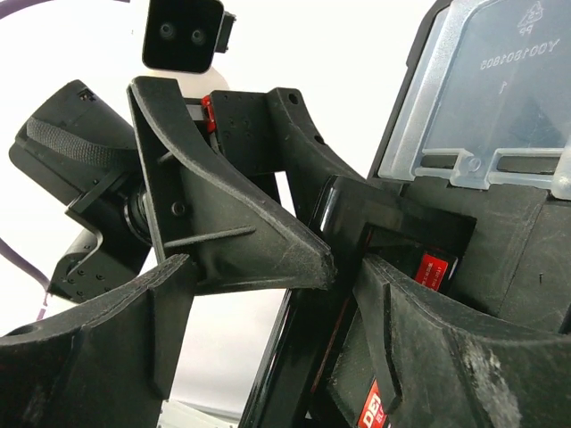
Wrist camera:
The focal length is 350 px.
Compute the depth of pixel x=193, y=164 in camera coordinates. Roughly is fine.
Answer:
~143 mm
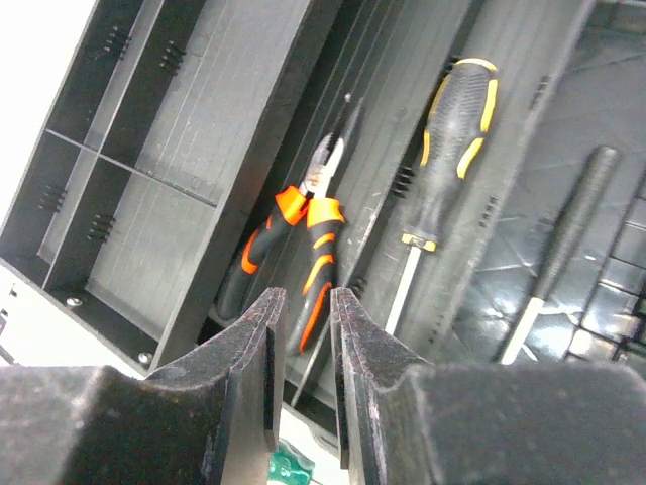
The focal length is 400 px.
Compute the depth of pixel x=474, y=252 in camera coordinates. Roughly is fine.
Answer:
~194 mm
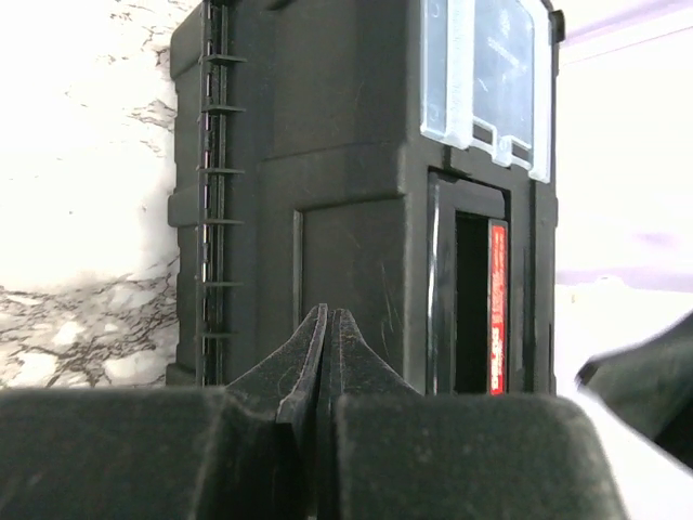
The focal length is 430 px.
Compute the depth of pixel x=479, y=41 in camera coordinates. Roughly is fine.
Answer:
~198 mm
